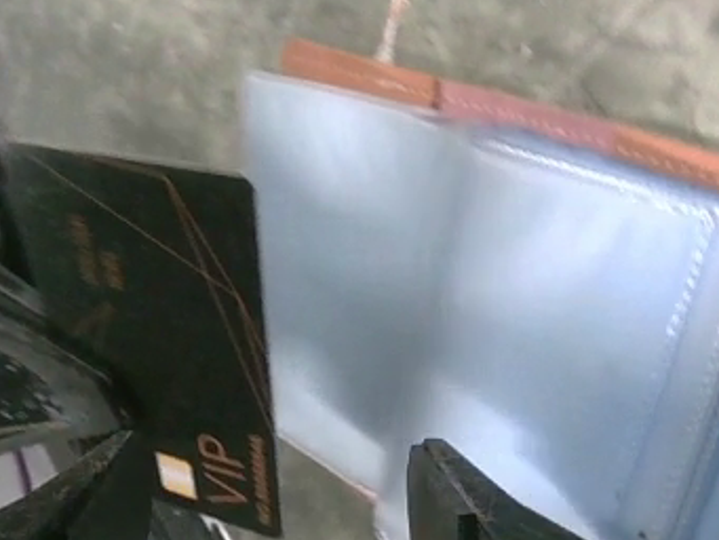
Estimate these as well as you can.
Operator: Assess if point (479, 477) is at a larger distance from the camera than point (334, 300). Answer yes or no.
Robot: No
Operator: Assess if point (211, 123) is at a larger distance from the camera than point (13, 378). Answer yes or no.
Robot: Yes
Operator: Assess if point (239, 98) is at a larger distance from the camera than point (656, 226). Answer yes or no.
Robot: Yes
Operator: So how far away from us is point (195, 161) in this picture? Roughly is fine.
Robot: I'd say 0.28 meters.
